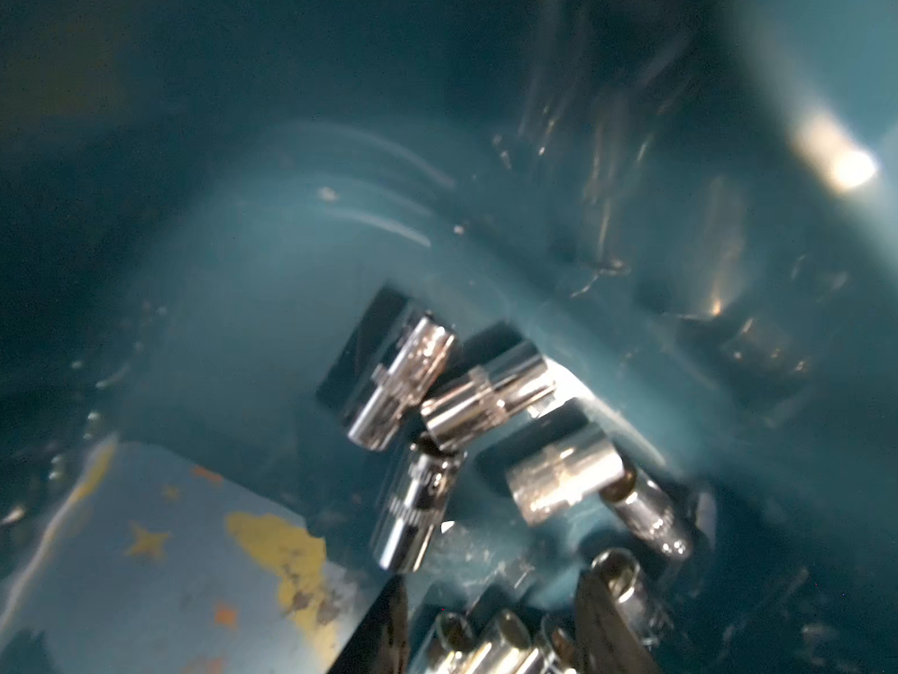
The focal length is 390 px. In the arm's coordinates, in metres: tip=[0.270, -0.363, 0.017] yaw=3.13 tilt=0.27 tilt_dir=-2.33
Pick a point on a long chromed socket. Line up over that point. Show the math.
Long chromed socket: pixel (577, 463)
Where the gripper would land: (494, 562)
Gap right in the picture ≈ 0.019 m
Gap up in the picture ≈ 0.026 m
Picture right, in the arm's axes = (cos(yaw), sin(yaw)) = (cos(3.13), sin(3.13)) = (-1.000, 0.012)
Picture up, in the arm's axes = (-sin(yaw), cos(yaw)) = (-0.012, -1.000)
Move = gap right * picture right + gap up * picture up = 0.019 * (-1.000, 0.012) + 0.026 * (-0.012, -1.000) = (-0.019, -0.026) m
Goal = tip + move = (0.270, -0.363) + (-0.019, -0.026) = (0.251, -0.389) m
Distance to move = sqrt((-0.019)^2 + (-0.026)^2) = 0.032 m
Lined up before moving (within 0.02 m)? 0.032 >= 0.02, so no
